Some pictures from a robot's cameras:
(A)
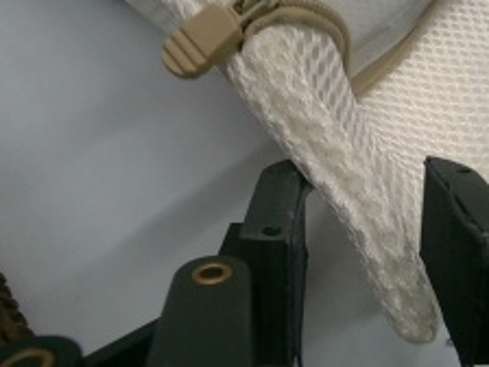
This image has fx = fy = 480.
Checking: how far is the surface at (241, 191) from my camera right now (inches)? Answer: 5.1 inches.
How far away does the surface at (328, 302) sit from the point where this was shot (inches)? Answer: 4.6 inches.
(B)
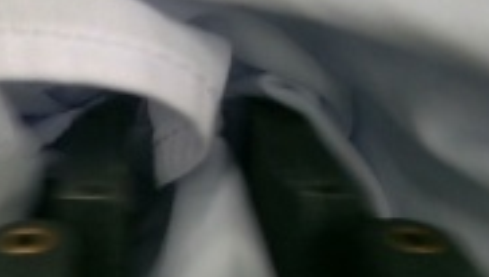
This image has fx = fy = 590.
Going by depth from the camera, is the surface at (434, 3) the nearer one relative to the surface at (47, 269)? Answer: No.
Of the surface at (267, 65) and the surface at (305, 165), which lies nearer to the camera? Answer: The surface at (305, 165).
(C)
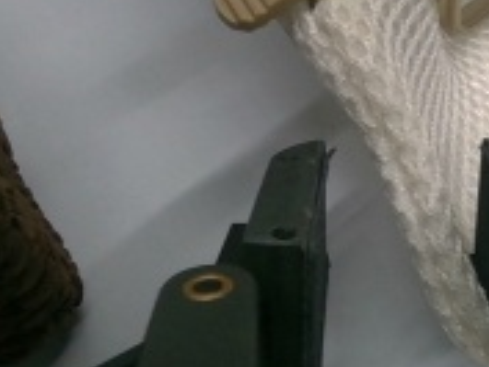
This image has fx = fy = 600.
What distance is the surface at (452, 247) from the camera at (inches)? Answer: 3.5 inches.
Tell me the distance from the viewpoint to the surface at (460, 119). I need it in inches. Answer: 4.2 inches.
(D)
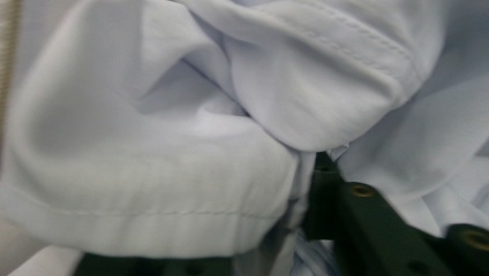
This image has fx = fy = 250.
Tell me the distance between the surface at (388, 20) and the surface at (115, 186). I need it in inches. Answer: 3.6 inches.
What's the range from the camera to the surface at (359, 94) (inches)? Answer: 3.2 inches.
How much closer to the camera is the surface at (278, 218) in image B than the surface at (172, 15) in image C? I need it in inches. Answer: 2.3 inches.
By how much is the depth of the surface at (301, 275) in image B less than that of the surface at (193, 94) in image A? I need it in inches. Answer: 2.5 inches.
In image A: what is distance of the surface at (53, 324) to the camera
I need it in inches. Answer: 4.5 inches.
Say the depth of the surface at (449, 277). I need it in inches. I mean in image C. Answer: 3.5 inches.
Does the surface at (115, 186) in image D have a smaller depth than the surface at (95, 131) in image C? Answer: Yes.
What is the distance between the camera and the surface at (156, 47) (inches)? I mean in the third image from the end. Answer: 3.6 inches.
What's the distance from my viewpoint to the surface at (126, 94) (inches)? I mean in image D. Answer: 3.1 inches.
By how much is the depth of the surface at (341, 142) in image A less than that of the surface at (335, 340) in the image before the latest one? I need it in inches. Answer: 0.9 inches.
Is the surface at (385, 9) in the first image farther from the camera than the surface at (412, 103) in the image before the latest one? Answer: Yes.
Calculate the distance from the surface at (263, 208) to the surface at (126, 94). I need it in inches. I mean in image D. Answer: 2.2 inches.
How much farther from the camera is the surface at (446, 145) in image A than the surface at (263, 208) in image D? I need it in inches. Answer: 1.6 inches.
